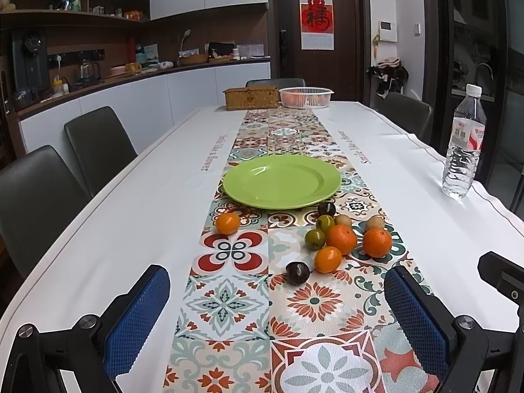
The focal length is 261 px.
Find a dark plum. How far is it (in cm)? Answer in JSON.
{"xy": [297, 272], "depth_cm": 28.6}
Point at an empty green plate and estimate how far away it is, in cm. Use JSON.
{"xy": [282, 181], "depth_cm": 51.3}
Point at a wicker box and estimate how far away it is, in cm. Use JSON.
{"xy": [251, 98], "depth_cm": 119.2}
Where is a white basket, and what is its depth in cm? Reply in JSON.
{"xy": [305, 97], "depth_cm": 116.5}
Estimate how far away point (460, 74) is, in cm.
198.7
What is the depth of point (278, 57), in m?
2.28
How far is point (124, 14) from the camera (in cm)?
158.3
